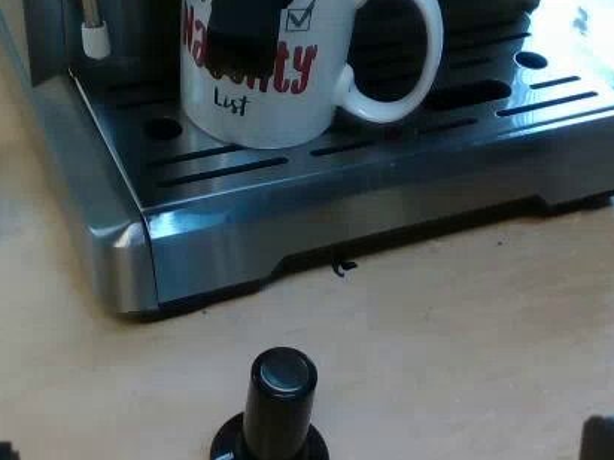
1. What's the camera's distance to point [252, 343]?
Depth: 16.6 inches.
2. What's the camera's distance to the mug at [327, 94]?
Depth: 17.1 inches.
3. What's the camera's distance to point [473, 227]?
Depth: 19.8 inches.
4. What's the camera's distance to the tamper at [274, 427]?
Depth: 13.0 inches.
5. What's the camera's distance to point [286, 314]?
Depth: 17.3 inches.
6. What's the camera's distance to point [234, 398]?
Depth: 15.7 inches.
